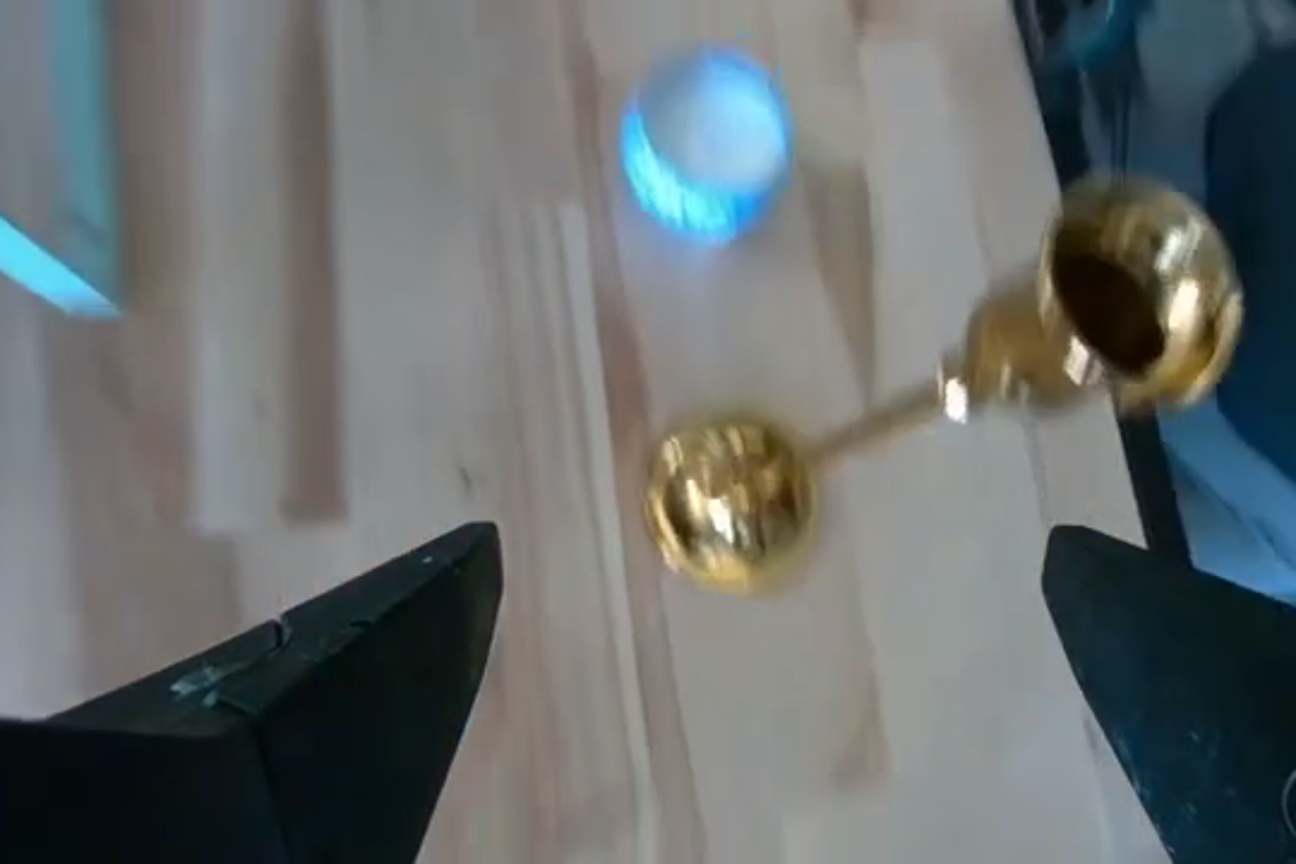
[INFO] est. distance the shiny gold slim-stemmed candle holder at pixel (x=1117, y=320) to the blue-patterned candle cup at pixel (x=706, y=135): 0.212 m
[INFO] true width of the blue-patterned candle cup: 0.062 m
[INFO] lens-to-blue-patterned candle cup distance: 0.293 m
